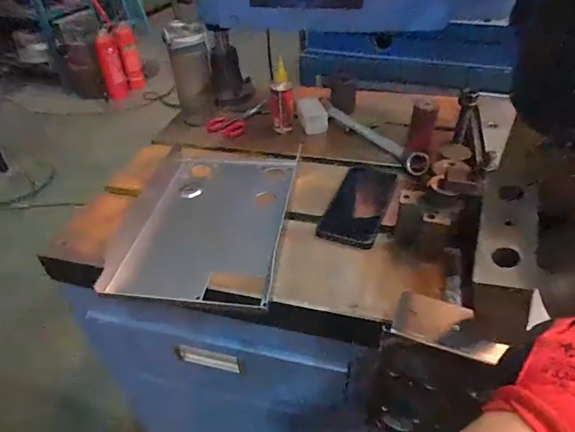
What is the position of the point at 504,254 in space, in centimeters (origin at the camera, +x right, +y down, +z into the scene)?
(9.4, 1.7, 17.7)

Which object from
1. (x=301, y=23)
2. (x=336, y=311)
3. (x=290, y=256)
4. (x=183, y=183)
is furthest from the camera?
(x=301, y=23)

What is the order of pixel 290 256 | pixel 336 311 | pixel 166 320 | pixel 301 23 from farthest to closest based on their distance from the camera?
pixel 301 23 → pixel 166 320 → pixel 290 256 → pixel 336 311

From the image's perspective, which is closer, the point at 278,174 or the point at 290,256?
the point at 290,256

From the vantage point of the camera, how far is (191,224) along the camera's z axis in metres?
0.642

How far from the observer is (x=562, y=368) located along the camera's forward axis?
0.914 ft

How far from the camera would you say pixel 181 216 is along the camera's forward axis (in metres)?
0.633

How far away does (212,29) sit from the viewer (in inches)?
32.81

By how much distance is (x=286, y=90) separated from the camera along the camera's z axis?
0.731m

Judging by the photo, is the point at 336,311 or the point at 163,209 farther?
the point at 163,209

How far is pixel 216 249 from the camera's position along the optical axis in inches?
26.01

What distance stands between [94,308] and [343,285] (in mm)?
368

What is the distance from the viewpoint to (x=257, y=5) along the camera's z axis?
732mm

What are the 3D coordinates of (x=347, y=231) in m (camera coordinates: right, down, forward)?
(0.081, 0.021, 0.556)

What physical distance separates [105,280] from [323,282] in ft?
0.864

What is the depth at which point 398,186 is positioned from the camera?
2.070 feet

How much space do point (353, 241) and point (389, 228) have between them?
6.2 centimetres

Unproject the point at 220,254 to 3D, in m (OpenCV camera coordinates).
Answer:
(-0.109, 0.062, 0.664)

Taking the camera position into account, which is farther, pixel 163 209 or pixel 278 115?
pixel 278 115

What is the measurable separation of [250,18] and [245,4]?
2.8 cm

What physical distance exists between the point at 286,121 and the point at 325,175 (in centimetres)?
16.7

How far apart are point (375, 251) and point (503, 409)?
269mm

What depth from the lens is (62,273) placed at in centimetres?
57.0
